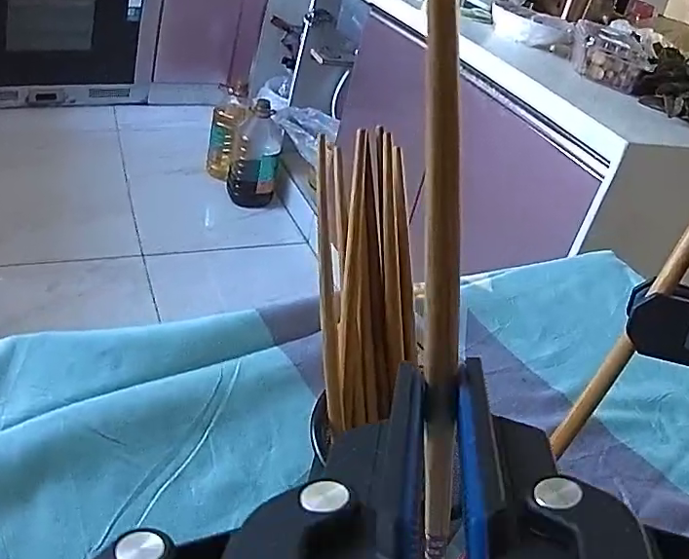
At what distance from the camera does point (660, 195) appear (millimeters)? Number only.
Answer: 855
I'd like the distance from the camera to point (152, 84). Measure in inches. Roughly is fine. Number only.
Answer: 90
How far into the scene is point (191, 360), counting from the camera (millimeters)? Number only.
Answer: 387
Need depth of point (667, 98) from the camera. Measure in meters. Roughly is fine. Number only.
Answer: 0.95
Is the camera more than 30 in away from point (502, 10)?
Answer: yes
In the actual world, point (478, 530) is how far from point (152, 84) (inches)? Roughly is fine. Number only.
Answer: 98
